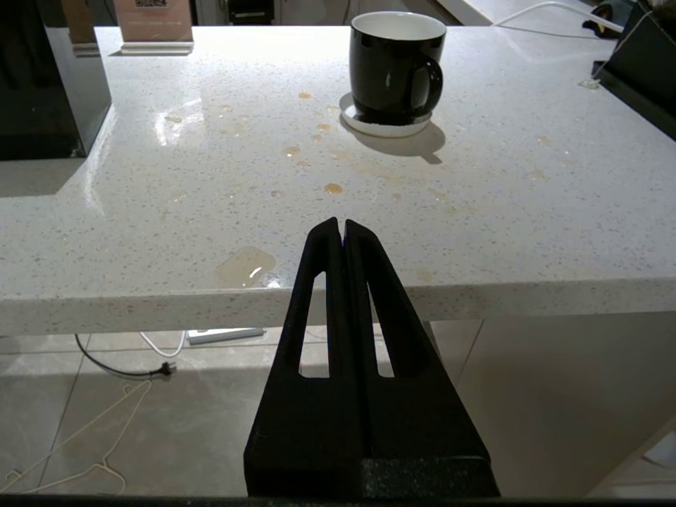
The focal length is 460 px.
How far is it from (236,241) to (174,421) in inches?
36.97

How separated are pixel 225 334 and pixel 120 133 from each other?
36.57 inches

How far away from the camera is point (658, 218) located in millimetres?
407

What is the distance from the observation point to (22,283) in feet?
0.986

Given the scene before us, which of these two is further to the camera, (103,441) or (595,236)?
(103,441)

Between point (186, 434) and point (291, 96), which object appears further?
point (186, 434)

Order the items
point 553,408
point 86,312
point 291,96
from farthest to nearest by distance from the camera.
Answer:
point 553,408, point 291,96, point 86,312

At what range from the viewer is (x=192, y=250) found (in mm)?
338

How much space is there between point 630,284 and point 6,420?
4.379 feet

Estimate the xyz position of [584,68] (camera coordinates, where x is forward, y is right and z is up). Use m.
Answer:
(0.675, 0.345, 0.260)

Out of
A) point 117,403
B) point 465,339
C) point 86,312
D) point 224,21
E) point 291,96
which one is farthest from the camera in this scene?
point 224,21

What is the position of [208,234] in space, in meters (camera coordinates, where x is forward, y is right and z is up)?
(0.353, -0.102, 0.014)

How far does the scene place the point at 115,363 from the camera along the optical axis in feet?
4.016

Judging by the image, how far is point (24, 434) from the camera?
3.476 ft

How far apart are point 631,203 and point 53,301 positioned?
471 millimetres

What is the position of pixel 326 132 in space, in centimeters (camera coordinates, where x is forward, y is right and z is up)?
(48.9, -1.3, 12.7)

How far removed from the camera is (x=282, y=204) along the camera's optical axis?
38.9 centimetres

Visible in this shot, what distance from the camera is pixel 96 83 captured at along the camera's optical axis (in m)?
0.439

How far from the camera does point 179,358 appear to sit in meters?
1.251

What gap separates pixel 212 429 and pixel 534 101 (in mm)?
985

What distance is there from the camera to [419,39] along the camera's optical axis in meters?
0.426

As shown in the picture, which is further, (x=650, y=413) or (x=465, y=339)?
(x=465, y=339)

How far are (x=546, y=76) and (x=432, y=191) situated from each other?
1.162ft
